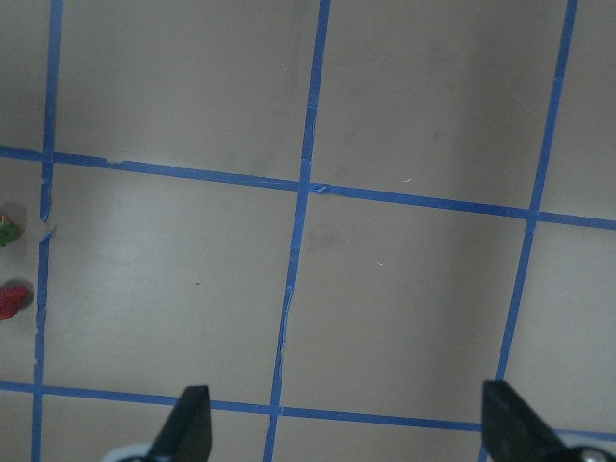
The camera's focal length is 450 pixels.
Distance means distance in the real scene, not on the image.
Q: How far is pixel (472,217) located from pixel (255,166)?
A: 22 cm
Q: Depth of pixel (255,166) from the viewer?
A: 43 cm
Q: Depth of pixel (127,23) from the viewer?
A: 41 cm
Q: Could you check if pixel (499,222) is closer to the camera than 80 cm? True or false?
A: true
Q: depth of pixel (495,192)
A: 45 cm
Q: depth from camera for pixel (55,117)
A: 42 cm
